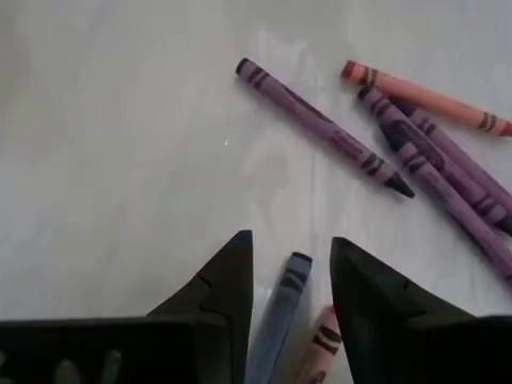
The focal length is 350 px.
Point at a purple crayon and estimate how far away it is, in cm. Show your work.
Position in the image: (252, 74)
Endpoints: (239, 64), (413, 196)
Span in the image = sqrt((413 - 239)**2 + (196 - 64)**2) = 218 px
Real span ~ 9.3 cm
Distance = focal length * real span / span in the image = 350 * 9.3 / 218 = 14.9 cm
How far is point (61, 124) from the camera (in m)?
0.133
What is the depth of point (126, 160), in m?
0.132
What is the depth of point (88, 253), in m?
0.117
